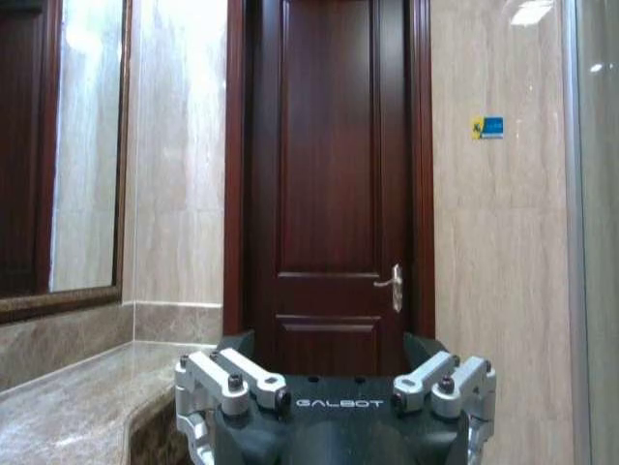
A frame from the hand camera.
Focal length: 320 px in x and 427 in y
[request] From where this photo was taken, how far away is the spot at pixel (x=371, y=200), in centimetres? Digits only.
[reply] 131.3
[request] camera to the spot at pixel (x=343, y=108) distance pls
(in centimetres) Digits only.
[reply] 134.3
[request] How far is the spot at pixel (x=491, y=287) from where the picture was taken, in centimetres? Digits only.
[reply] 117.2
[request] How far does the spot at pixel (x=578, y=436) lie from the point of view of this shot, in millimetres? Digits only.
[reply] 1094
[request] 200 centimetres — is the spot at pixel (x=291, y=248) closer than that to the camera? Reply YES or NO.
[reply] YES
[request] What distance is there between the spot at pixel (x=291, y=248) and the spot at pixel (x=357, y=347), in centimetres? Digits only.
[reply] 41.1
